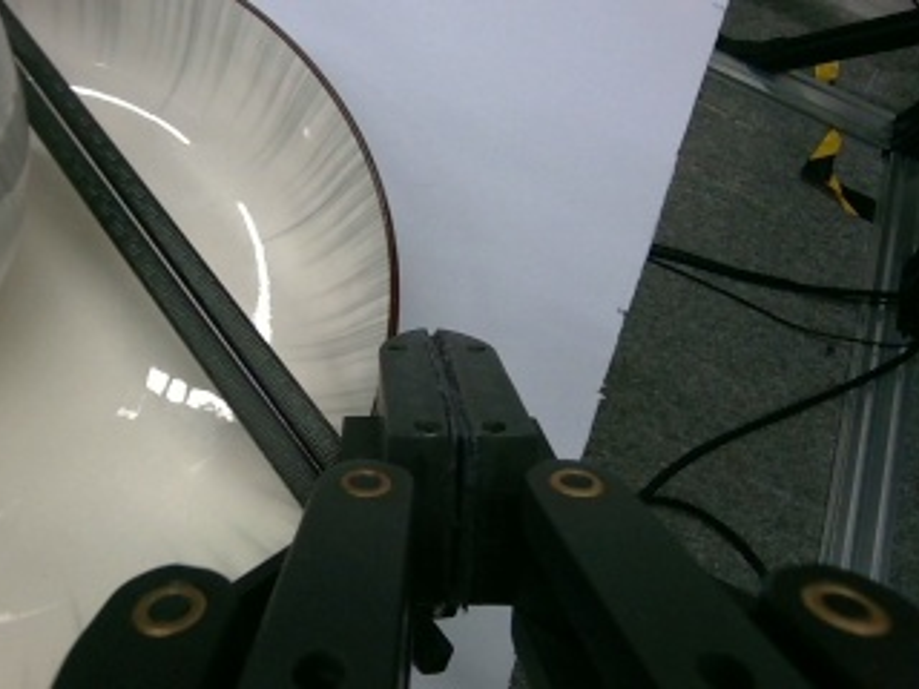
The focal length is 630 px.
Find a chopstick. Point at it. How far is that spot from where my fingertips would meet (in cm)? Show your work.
Where the fingertips would meet: at (426, 392), depth ≈ 11.2 cm
Chopstick: at (297, 437), depth ≈ 9.8 cm
Ahead = object depth − fingertip depth = 9.8 − 11.2 = -1.4 cm
Right of the fingertips ≈ -2.2 cm
Down from the fingertips ≈ 0.6 cm
Distance = √(ahead² + right² + down²) = √((-1.4)² + (-2.2)² + 0.6²) = 2.7 cm
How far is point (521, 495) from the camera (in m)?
0.074
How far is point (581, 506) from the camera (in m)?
0.067
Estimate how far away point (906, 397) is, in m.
0.885
